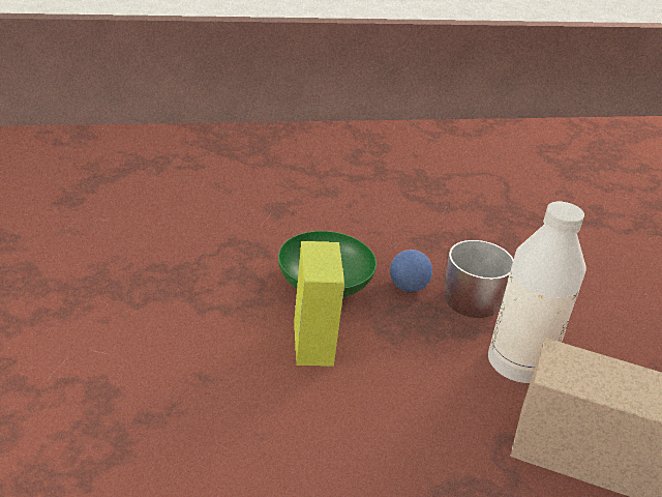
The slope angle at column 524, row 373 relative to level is 89 degrees.
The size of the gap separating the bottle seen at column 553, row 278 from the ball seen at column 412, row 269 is 8.7 cm.
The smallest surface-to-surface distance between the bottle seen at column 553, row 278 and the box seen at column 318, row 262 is 14.6 cm.
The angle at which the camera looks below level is 35 degrees.
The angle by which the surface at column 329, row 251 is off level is 0 degrees.
